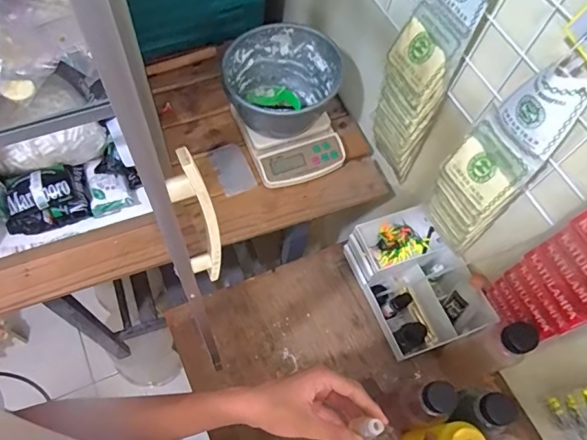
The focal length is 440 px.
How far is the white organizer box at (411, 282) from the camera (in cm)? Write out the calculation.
Edge pixels: (386, 215), (449, 343)
True size ≈ 24.2 cm
Size in pixels = √((449 − 386)² + (343 − 215)²) = 143 px
Depth = focal length × true size / size in pixels = 440 × 24.2 / 143 = 74.5 cm
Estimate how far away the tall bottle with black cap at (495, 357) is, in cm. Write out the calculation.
Edge pixels: (443, 372), (538, 331)
True size ≈ 15.7 cm
Size in pixels = √((538 − 443)² + (372 − 331)²) = 103 px
Depth = focal length × true size / size in pixels = 440 × 15.7 / 103 = 67.1 cm
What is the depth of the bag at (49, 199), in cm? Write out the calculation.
Edge pixels: (6, 200), (90, 200)
True size ≈ 13.6 cm
Size in pixels = 90 − 6 = 84 px
Depth = focal length × true size / size in pixels = 440 × 13.6 / 84 = 71.2 cm
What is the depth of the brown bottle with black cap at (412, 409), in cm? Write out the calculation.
Edge pixels: (384, 412), (458, 392)
True size ≈ 11.1 cm
Size in pixels = √((458 − 384)² + (412 − 392)²) = 77 px
Depth = focal length × true size / size in pixels = 440 × 11.1 / 77 = 63.4 cm
